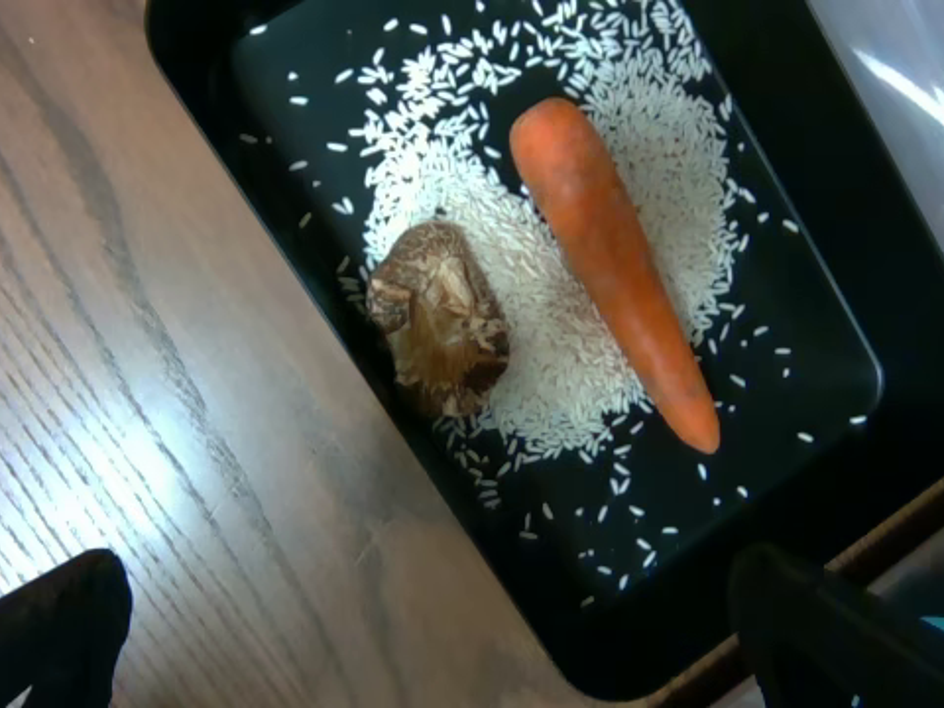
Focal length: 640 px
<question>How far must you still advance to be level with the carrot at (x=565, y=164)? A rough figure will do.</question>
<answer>About 14 cm, forward only.</answer>
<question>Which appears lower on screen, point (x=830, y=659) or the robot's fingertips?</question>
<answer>In the image, point (x=830, y=659) appears lower than the robot's fingertips.</answer>
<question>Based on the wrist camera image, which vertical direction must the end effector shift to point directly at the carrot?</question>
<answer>Move the hand up.</answer>
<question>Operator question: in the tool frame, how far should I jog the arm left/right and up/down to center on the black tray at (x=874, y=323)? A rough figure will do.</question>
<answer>Go 18 cm right and 3 cm down.</answer>
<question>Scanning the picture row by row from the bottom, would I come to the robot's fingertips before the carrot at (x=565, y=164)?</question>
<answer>Yes.</answer>
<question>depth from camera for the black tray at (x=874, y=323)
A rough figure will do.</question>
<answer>About 25 cm from the camera.</answer>
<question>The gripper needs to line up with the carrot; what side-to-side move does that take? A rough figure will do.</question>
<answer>That's 4 cm right.</answer>
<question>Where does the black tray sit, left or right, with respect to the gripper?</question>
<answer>For the black tray, it's right.</answer>
